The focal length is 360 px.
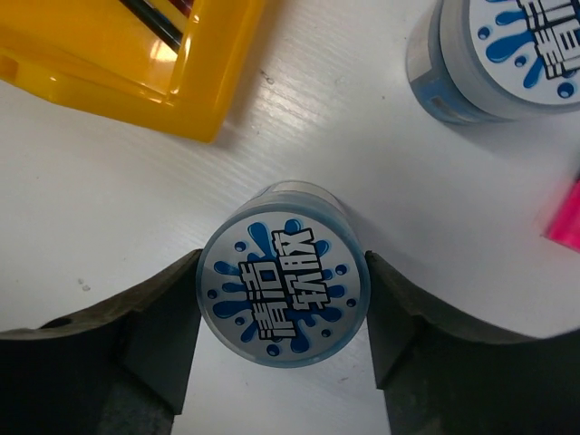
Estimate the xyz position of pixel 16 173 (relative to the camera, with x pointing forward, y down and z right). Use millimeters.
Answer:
(199, -23, -159)

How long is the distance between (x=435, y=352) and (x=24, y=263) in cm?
23.6

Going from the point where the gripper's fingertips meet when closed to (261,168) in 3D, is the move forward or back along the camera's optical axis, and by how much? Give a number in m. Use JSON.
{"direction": "forward", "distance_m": 0.040}

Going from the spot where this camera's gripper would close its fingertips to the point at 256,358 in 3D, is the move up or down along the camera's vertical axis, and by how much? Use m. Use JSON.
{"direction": "down", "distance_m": 0.032}

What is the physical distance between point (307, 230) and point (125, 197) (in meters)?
0.131

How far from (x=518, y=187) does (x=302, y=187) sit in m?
0.113

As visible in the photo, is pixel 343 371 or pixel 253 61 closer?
pixel 253 61

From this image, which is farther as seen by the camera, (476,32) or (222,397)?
(222,397)

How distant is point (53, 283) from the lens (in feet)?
0.691

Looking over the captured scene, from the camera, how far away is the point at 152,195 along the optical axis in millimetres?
196

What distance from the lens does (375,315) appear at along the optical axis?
0.118 metres

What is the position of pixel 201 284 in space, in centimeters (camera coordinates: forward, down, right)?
(12.2, 2.4, -3.3)

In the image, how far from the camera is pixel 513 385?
0.048 metres

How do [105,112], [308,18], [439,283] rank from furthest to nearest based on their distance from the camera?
[439,283] > [308,18] > [105,112]

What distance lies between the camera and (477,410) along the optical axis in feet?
0.187

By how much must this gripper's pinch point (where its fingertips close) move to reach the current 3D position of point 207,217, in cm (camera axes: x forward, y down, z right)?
(4.7, -1.8, -4.4)

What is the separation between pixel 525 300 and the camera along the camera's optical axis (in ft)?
0.637

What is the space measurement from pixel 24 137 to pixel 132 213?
7.2 centimetres

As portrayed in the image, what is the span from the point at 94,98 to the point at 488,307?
21.2 cm

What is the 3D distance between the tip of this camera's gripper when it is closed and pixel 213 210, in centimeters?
6.5

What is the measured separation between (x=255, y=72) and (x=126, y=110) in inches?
2.86

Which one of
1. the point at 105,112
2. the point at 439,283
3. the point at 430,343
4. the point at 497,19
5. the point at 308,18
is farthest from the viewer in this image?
the point at 439,283

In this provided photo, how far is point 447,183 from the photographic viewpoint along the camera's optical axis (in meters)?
0.185

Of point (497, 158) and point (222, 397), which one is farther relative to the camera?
point (222, 397)

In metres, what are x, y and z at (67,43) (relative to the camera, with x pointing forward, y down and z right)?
(0.180, -0.088, -0.118)

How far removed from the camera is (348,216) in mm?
191

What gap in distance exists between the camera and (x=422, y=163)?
18.3 centimetres
